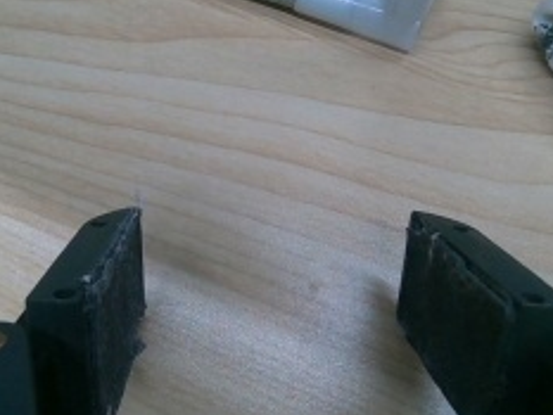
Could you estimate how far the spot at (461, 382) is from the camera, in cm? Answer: about 7.8 centimetres
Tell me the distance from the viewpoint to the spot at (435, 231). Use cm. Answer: about 8.9 centimetres
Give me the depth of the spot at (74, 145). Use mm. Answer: about 125 millimetres
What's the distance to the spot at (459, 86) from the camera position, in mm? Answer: about 147 millimetres
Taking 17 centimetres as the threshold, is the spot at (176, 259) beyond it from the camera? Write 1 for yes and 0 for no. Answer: 0
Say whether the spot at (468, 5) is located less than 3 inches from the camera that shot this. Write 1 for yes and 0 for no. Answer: 0
